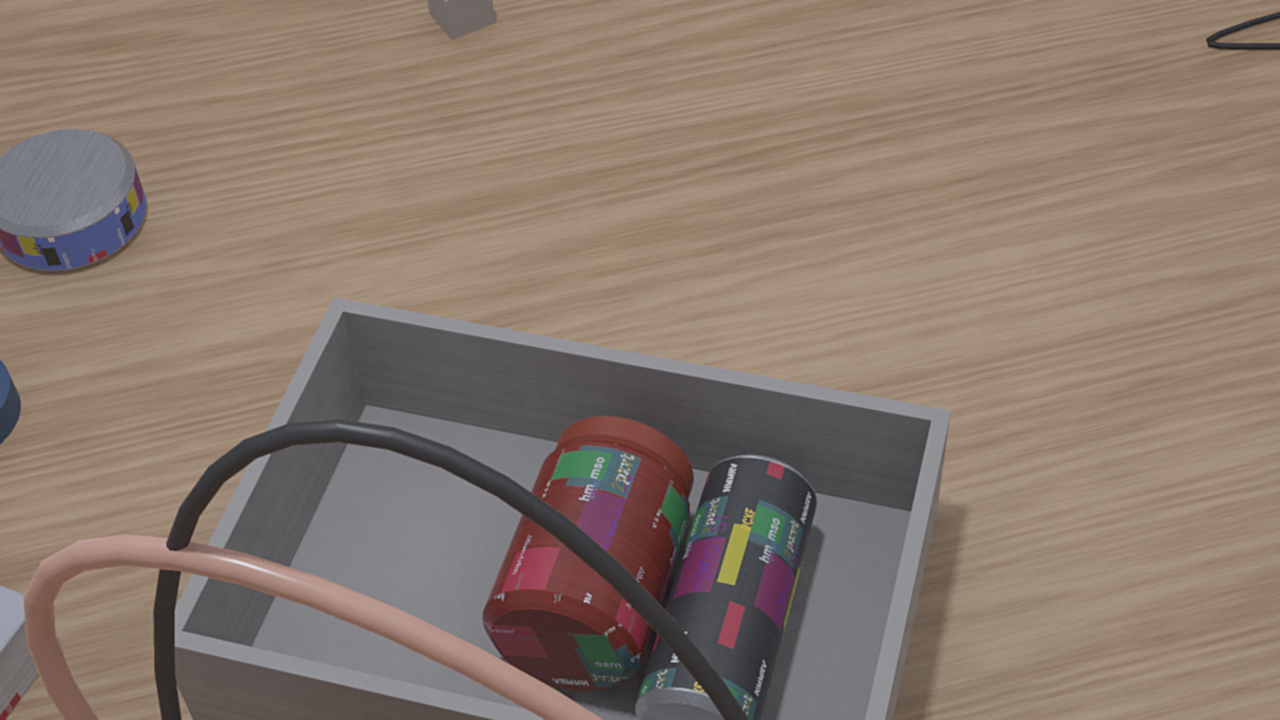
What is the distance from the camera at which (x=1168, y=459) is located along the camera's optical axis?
89.9 centimetres

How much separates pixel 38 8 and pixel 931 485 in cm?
68.4

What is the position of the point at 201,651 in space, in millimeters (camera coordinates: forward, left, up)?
(763, 182, -121)

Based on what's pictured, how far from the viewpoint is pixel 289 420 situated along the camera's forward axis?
2.768 ft

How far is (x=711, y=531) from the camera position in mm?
819

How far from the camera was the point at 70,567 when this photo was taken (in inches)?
20.64

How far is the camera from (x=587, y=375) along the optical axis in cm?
87.0

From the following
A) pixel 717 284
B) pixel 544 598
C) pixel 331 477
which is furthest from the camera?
pixel 717 284

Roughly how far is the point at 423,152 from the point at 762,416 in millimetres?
312

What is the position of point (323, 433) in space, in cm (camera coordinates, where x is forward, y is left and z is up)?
(48.1, 8.3, -1.9)

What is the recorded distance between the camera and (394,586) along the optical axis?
0.866 metres

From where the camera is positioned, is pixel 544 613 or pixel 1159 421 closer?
pixel 544 613

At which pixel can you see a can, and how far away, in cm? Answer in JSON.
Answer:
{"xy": [68, 199], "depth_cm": 100.0}

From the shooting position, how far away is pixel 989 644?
0.836 metres

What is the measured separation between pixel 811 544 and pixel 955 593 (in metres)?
0.071

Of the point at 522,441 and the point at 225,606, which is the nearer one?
the point at 225,606

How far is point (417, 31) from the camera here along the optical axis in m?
1.135

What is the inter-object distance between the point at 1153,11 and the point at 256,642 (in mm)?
655
